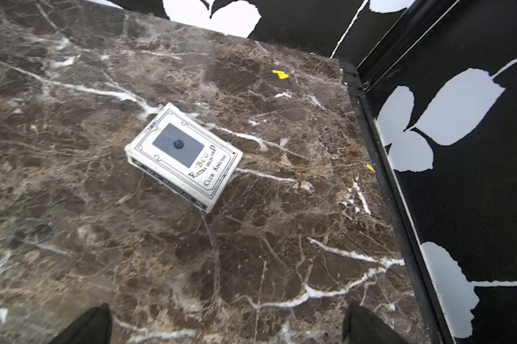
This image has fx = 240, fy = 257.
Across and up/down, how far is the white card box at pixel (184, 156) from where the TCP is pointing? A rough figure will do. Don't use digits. Four centimetres left, one centimetre up
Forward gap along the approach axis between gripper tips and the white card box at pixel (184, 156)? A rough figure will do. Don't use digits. Fourteen centimetres
